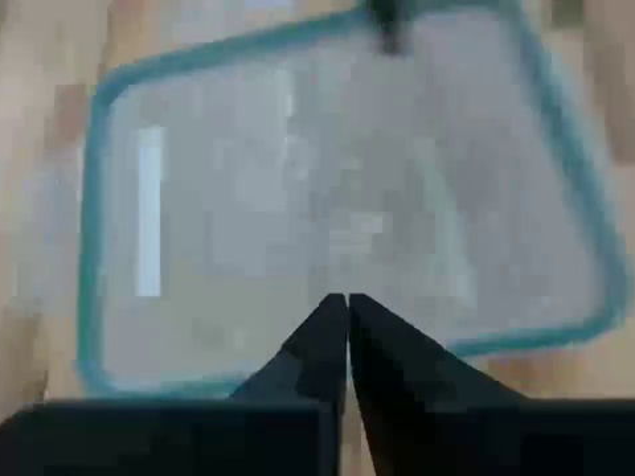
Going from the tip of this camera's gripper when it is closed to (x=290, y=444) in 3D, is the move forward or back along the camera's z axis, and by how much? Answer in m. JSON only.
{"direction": "back", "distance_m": 0.075}

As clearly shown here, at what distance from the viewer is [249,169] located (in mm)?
287

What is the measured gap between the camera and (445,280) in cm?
24.6

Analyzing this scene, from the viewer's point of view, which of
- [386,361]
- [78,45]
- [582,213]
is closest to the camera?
[386,361]

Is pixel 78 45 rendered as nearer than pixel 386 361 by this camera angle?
No

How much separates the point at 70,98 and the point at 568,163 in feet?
1.179

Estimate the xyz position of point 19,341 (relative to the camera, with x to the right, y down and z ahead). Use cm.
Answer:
(-18.7, 6.5, 26.3)

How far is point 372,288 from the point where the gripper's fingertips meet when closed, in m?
0.141

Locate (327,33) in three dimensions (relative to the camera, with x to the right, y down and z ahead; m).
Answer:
(0.007, -0.154, 0.324)

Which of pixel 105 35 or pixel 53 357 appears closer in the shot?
pixel 53 357

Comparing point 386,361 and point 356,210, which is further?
point 356,210

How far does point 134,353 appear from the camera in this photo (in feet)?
0.827

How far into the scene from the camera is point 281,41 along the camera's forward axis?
1.071 ft

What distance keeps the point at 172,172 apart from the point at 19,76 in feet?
0.580

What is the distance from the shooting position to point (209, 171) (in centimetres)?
29.3

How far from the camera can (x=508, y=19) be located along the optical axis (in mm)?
309

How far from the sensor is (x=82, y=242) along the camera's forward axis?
285 millimetres

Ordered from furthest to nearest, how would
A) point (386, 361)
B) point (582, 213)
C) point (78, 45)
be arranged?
point (78, 45) → point (582, 213) → point (386, 361)

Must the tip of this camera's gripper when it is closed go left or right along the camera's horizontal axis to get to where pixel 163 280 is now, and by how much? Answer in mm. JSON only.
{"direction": "left", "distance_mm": 106}

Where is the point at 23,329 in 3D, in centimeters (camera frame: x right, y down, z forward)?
(-18.6, 5.8, 26.6)

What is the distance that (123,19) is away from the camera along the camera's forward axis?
35.6 centimetres

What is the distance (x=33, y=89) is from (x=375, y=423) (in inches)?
15.16

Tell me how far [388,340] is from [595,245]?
22.1 cm

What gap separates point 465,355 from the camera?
0.231 meters

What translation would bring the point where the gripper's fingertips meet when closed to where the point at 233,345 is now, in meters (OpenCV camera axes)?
(-0.058, 0.043, 0.138)

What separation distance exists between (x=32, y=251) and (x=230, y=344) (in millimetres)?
157

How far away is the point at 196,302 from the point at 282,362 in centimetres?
20.4
